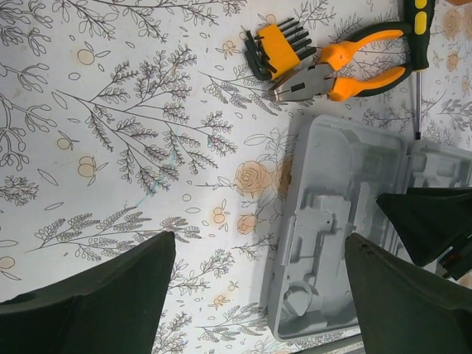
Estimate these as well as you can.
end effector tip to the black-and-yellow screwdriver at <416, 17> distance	27.1 cm
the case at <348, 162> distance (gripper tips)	18.4 cm
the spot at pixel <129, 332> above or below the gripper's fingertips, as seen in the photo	below
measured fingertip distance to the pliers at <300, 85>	14.9 cm
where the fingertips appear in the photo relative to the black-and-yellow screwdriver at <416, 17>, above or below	below
